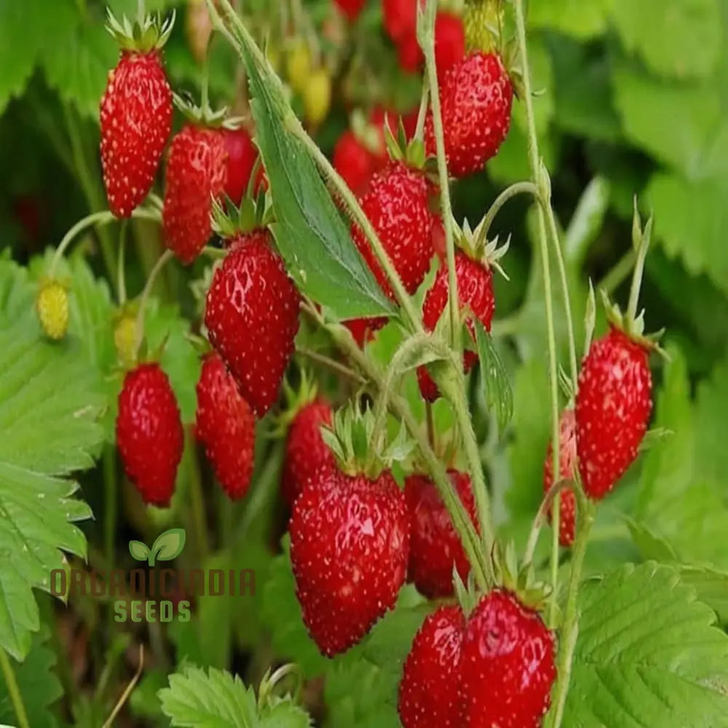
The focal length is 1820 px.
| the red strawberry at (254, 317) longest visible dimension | 1.8 cm |
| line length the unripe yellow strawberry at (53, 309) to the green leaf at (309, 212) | 6.4 cm |
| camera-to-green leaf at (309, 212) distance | 17.3 cm |
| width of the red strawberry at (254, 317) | 0.9 cm |
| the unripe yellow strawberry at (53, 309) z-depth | 22.6 cm |
